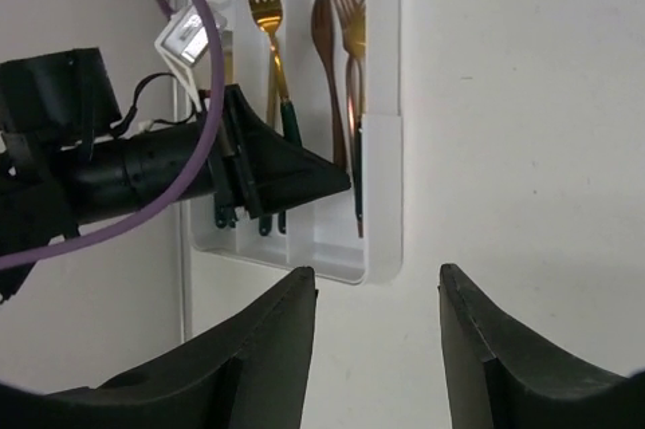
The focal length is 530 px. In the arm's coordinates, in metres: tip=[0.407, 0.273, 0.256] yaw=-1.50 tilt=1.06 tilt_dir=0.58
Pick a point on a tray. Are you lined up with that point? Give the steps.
Tray: pixel (322, 240)
Spot straight below the gripper: (632, 234)
Gap right in the picture ≈ -0.271 m
Gap up in the picture ≈ -0.012 m
Picture right, in the arm's axes = (cos(yaw), sin(yaw)) = (cos(-1.50), sin(-1.50)) = (0.071, -0.997)
Picture up, in the arm's axes = (-sin(yaw), cos(yaw)) = (0.997, 0.071)
Move = gap right × picture right + gap up × picture up = -0.271 × (0.071, -0.997) + (-0.012) × (0.997, 0.071) = (-0.031, 0.269) m
New position = tip + move = (0.407, 0.273) + (-0.031, 0.269) = (0.376, 0.542) m
Distance to move = √((-0.031)² + 0.269²) = 0.271 m
Lined up (within 0.02 m)? 0.271 ≥ 0.02, so no
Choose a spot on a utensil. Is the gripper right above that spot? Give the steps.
Utensil: pixel (322, 8)
Spot straight below the gripper: (632, 234)
Gap right in the picture ≈ -0.248 m
Gap up in the picture ≈ 0.192 m
Picture right, in the arm's axes = (cos(yaw), sin(yaw)) = (cos(-1.50), sin(-1.50)) = (0.071, -0.997)
Picture up, in the arm's axes = (-sin(yaw), cos(yaw)) = (0.997, 0.071)
Move = gap right × picture right + gap up × picture up = -0.248 × (0.071, -0.997) + 0.192 × (0.997, 0.071) = (0.174, 0.261) m
New position = tip + move = (0.407, 0.273) + (0.174, 0.261) = (0.581, 0.534) m
Distance to move = √(0.174² + 0.261²) = 0.314 m
Lined up (within 0.02 m)? 0.314 ≥ 0.02, so no
